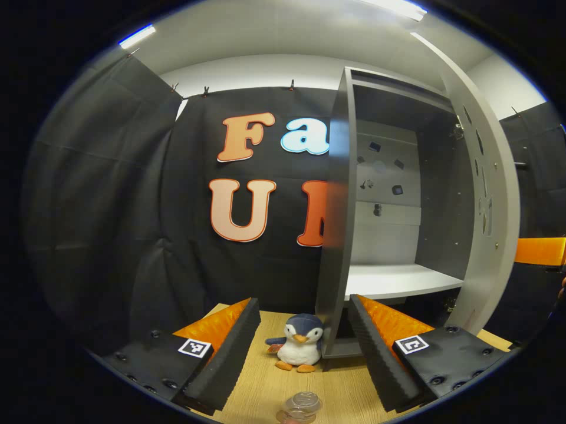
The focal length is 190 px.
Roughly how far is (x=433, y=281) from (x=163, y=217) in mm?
1073

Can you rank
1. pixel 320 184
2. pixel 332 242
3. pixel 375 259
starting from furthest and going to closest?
pixel 320 184 → pixel 375 259 → pixel 332 242

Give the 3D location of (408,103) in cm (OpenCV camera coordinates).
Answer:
(36.5, -37.5, 38.1)

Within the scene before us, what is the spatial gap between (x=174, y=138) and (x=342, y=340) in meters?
1.215

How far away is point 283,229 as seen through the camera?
767 mm

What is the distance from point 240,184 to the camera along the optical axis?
2.677 feet

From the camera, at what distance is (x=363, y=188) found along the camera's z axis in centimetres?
60.8

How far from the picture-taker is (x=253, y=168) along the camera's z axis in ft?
2.680

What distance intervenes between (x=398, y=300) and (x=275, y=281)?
514mm

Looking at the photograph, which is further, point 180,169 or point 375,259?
point 180,169

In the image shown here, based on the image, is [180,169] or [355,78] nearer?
[355,78]

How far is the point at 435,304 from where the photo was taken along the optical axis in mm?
353

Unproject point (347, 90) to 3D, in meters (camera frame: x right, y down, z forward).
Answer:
(0.141, -0.321, 0.334)

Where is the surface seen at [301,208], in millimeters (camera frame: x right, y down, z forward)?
(75, -18, 764)

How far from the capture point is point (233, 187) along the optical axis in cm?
81.2

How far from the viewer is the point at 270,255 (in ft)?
2.527

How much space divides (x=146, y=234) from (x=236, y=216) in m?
0.450

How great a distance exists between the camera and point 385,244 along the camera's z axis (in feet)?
1.905

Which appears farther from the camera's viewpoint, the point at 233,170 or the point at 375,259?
the point at 233,170

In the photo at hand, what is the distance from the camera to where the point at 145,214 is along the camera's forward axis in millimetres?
708

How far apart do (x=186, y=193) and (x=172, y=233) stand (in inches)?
9.04

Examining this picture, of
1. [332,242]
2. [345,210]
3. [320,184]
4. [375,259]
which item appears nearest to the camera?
[345,210]

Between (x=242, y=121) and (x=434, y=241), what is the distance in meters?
1.015
